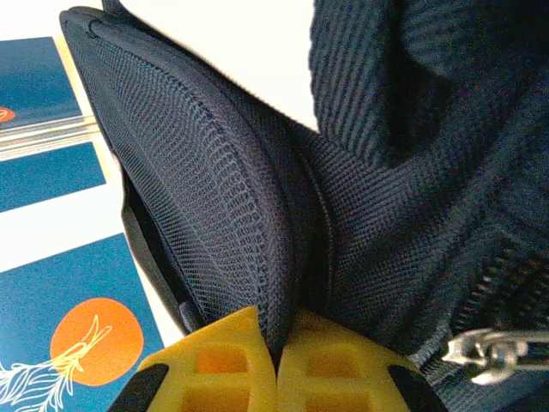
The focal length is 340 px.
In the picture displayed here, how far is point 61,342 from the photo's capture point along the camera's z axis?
624 millimetres

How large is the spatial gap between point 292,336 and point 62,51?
0.579 meters

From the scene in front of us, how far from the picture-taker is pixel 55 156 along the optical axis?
679mm

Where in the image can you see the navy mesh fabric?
[257, 257]

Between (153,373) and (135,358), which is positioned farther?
(135,358)

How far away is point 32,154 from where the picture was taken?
2.179 feet

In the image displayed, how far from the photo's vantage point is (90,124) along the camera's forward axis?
0.700 m

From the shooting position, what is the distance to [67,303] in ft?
2.098

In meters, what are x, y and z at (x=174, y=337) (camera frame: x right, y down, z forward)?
(-0.203, 0.272, 0.694)

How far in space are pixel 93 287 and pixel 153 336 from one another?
154mm

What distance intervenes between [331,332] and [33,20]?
534 millimetres

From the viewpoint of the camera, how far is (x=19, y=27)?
0.422m

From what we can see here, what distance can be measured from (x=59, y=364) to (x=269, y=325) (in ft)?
2.369

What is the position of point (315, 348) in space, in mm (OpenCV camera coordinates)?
(8, 28, 66)

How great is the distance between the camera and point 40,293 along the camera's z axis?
62.7 cm

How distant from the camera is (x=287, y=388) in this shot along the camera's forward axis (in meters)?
0.057
